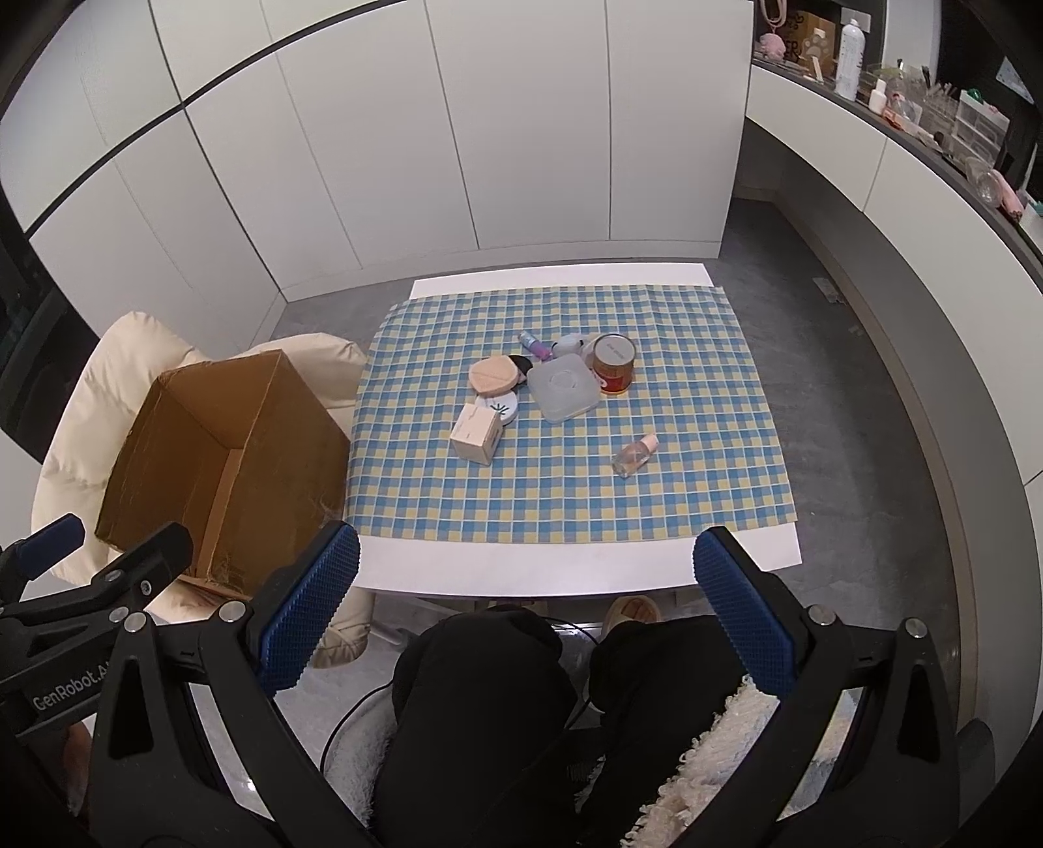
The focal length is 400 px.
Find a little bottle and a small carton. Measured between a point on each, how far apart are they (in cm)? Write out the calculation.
Little bottle: at (634, 456), depth ~ 46.8 cm
Small carton: at (478, 434), depth ~ 46.8 cm
Difference across the image ~ 18.8 cm
Depth difference = 46.8 - 46.8 = 0.0 cm
Total distance = sqrt(difference across the image**2 + depth difference**2) = sqrt(18.8**2 + 0.0**2) = 18.8 cm
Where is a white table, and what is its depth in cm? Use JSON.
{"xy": [587, 565], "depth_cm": 42.4}
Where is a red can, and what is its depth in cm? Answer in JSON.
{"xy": [613, 366], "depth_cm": 49.1}
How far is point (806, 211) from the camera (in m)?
1.366
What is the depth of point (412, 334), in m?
0.643
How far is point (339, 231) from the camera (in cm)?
124.3
